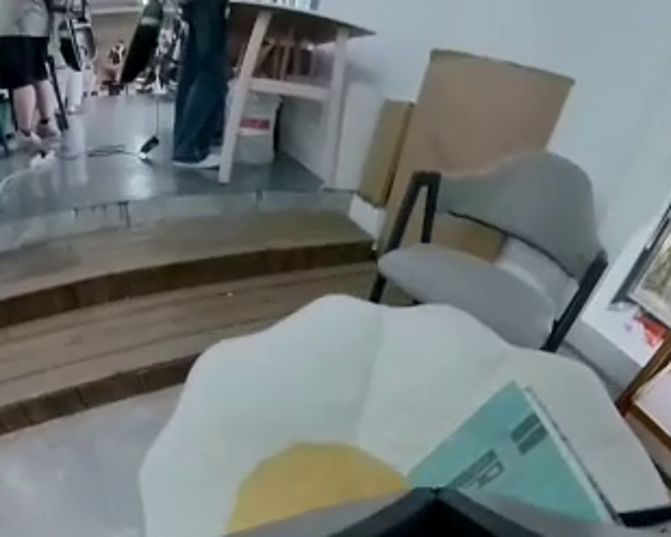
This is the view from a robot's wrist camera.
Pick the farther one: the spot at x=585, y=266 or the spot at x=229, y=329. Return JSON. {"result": "spot at x=229, y=329"}
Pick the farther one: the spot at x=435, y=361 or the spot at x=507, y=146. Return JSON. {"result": "spot at x=507, y=146"}
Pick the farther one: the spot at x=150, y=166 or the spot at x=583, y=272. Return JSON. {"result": "spot at x=150, y=166"}
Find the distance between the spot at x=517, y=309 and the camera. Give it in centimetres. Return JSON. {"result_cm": 63.6}
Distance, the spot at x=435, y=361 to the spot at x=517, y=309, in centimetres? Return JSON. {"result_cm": 24.7}
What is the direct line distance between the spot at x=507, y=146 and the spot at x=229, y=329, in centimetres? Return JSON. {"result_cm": 103.0}
